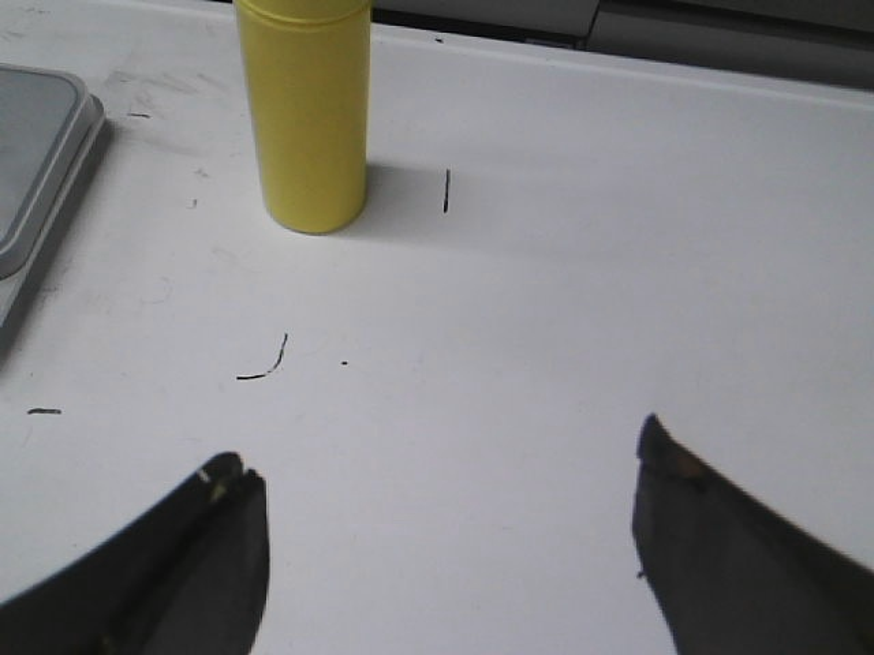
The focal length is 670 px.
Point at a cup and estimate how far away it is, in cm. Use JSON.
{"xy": [305, 47], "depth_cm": 30.0}
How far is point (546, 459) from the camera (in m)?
0.351
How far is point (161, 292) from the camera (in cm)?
37.9
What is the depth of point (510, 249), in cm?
42.6
